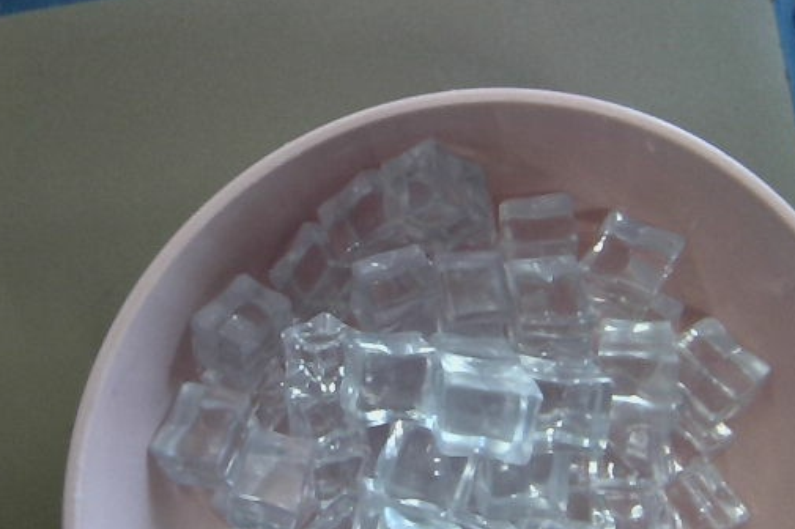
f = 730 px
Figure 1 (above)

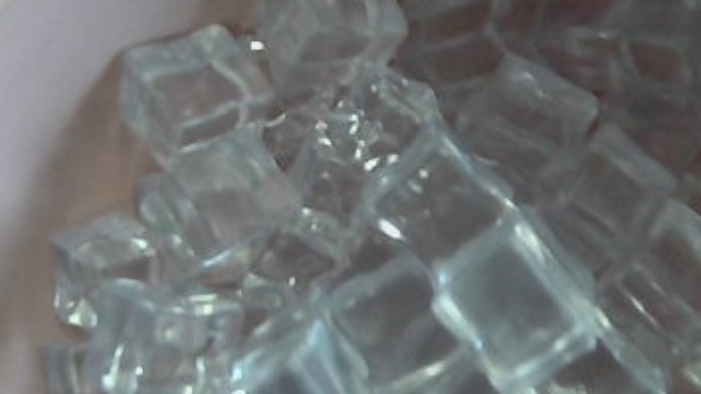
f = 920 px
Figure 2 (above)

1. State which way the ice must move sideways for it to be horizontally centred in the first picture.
right
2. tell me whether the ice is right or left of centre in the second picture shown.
left
